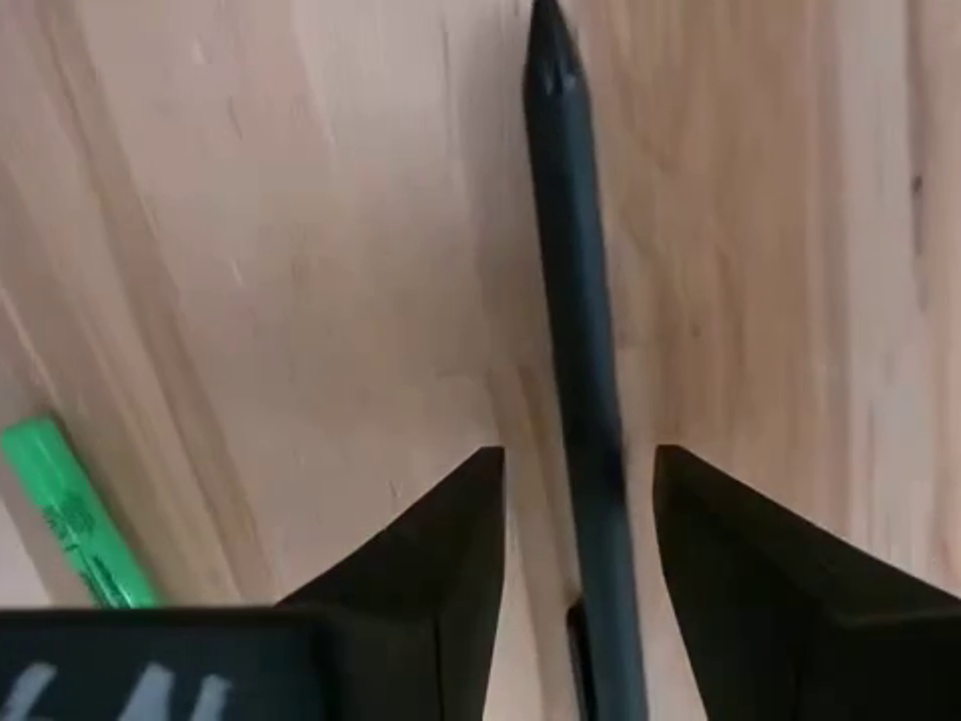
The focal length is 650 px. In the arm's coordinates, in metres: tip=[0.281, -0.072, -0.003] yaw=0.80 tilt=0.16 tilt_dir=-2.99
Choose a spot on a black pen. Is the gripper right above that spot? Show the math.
Black pen: pixel (573, 301)
Going straight down, the gripper lands at: (588, 465)
Gap right in the image ~ -0.003 m
Gap up in the image ~ 0.028 m
Image right, in the arm's axes = (cos(yaw), sin(yaw)) = (cos(0.80), sin(0.80)) = (0.697, 0.717)
Image up, in the arm's axes = (-sin(yaw), cos(yaw)) = (-0.717, 0.697)
Move = gap right * image right + gap up * image up = -0.003 * (0.697, 0.717) + 0.028 * (-0.717, 0.697) = (-0.022, 0.017) m
New position = tip + move = (0.281, -0.072) + (-0.022, 0.017) = (0.259, -0.055) m
Length of the move = sqrt((-0.022)**2 + 0.017**2) = 0.028 m
Lined up (within 0.02 m)? 0.028 >= 0.02, so no
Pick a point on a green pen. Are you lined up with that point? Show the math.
Green pen: pixel (77, 509)
Going straight down, the gripper lands at: (588, 465)
Gap right in the image ~ -0.099 m
Gap up in the image ~ -0.015 m
Image right, in the arm's axes = (cos(yaw), sin(yaw)) = (cos(0.80), sin(0.80)) = (0.697, 0.717)
Image up, in the arm's axes = (-sin(yaw), cos(yaw)) = (-0.717, 0.697)
Move = gap right * image right + gap up * image up = -0.099 * (0.697, 0.717) + (-0.015) * (-0.717, 0.697) = (-0.058, -0.081) m
New position = tip + move = (0.281, -0.072) + (-0.058, -0.081) = (0.223, -0.153) m
Length of the move = sqrt((-0.058)**2 + (-0.081)**2) = 0.100 m
Lined up (within 0.02 m)? 0.100 >= 0.02, so no
